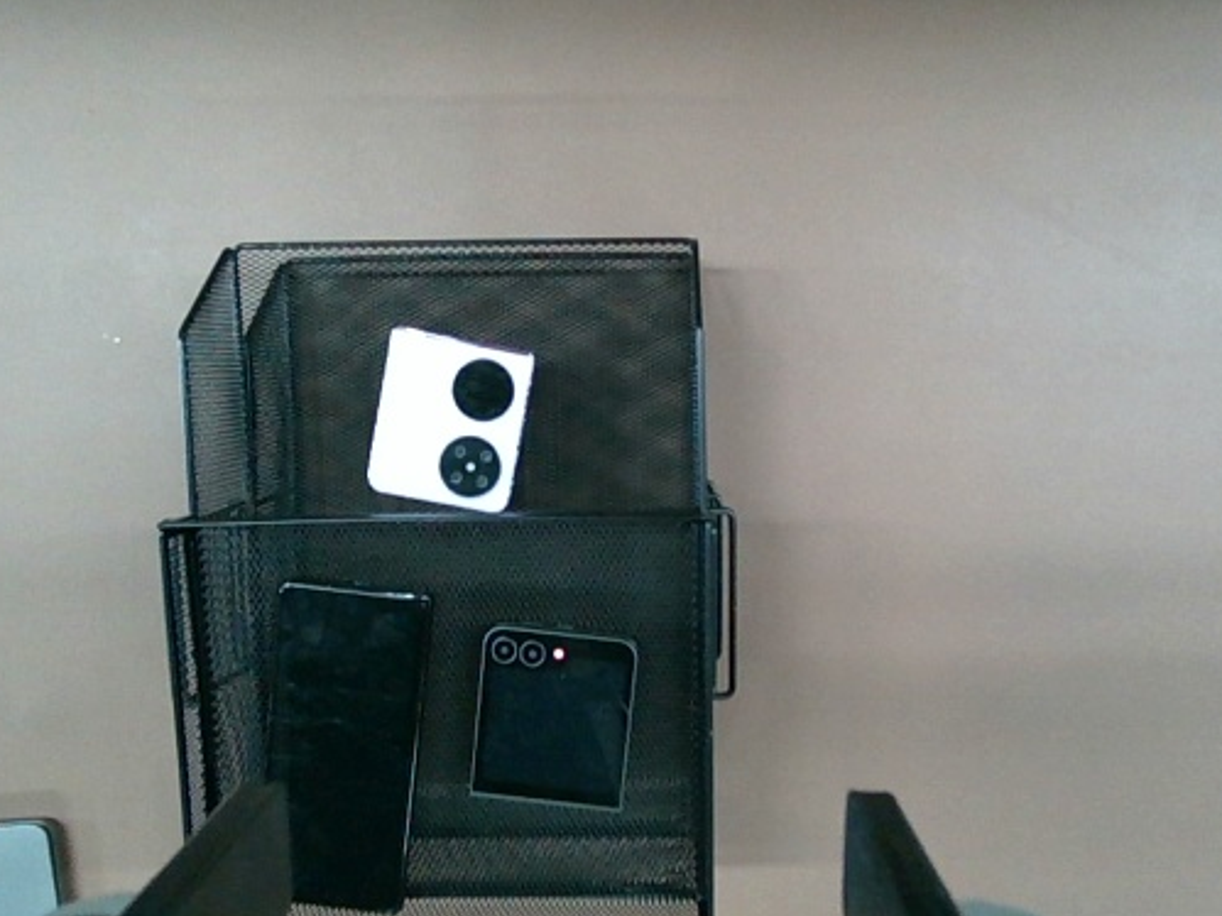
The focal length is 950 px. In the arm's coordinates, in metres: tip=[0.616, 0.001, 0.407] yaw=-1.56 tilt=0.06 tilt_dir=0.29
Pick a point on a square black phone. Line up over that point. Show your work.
Square black phone: at (351, 642)
Spot straight below the gripper: (624, 525)
Gap right in the image ~ -0.125 m
Gap up in the image ~ -0.038 m
Image right, in the arm's axes = (cos(yaw), sin(yaw)) = (cos(-1.56), sin(-1.56)) = (0.011, -1.000)
Image up, in the arm's axes = (-sin(yaw), cos(yaw)) = (1.000, 0.011)
Move = gap right * image right + gap up * image up = -0.125 * (0.011, -1.000) + (-0.038) * (1.000, 0.011) = (-0.039, 0.125) m
New position = tip + move = (0.616, 0.001) + (-0.039, 0.125) = (0.577, 0.126) m
Length of the move = sqrt((-0.039)**2 + 0.125**2) = 0.131 m
Lined up before moving (within 0.02 m)? 0.131 >= 0.02, so no
